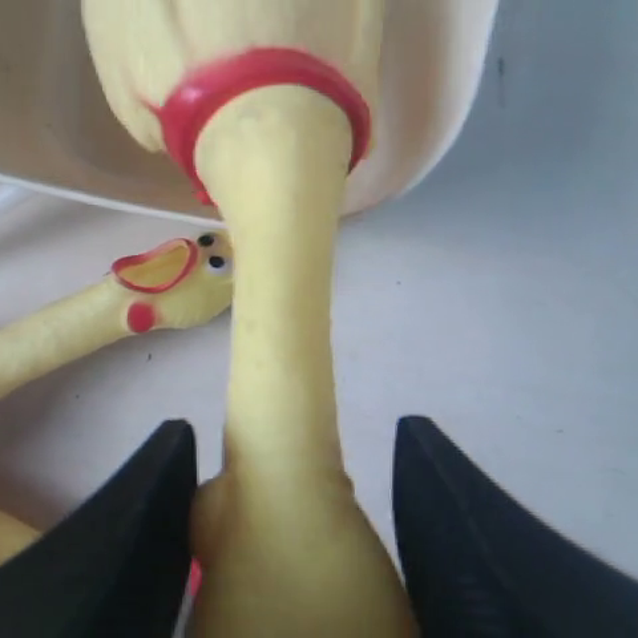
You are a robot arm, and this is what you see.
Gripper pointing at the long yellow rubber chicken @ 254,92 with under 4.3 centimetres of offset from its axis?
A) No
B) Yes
A

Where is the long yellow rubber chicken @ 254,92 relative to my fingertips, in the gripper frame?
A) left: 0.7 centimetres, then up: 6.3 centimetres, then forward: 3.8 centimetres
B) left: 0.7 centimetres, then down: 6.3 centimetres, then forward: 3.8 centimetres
A

